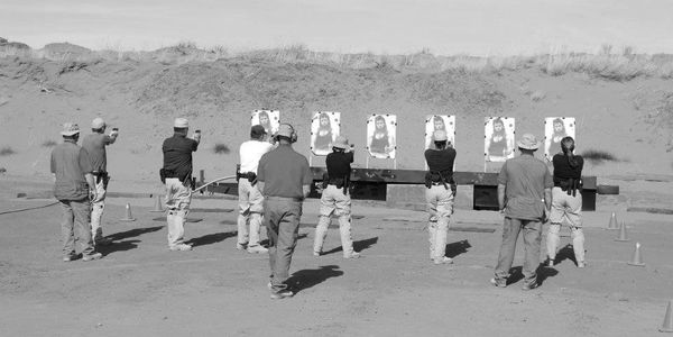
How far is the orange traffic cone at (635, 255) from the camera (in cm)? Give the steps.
Opposite edges: (640, 242), (631, 265)
Actual span ~ 35.2 cm
Span in pixels = sqrt((640 - 631)**2 + (265 - 242)**2) = 25 px
Focal length ~ 980 px
Distance = focal length * actual span / span in pixels = 980 * 35.2 / 25 = 1379.8 cm
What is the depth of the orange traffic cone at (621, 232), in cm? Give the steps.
Opposite edges: (622, 221), (622, 241)
Actual span ~ 34.9 cm
Span in pixels = 241 - 221 = 20 px
Distance = focal length * actual span / span in pixels = 980 * 34.9 / 20 = 1710.1 cm
